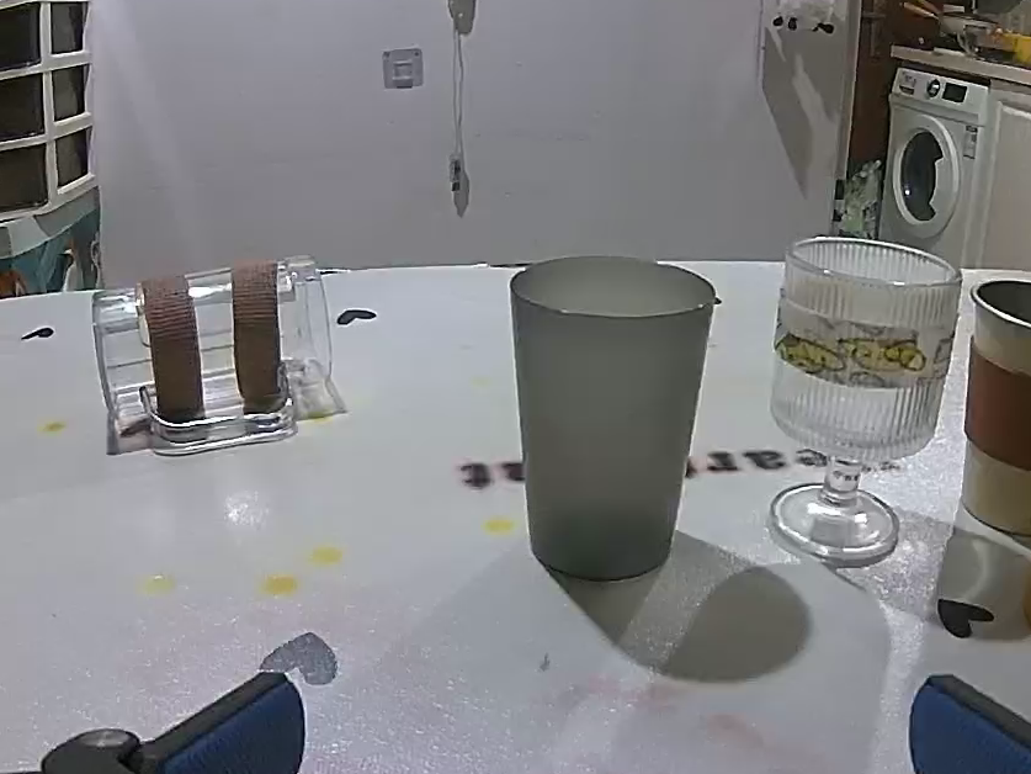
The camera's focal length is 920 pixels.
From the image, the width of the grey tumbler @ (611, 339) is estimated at 65 millimetres.
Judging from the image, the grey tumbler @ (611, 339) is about 130 millimetres long.
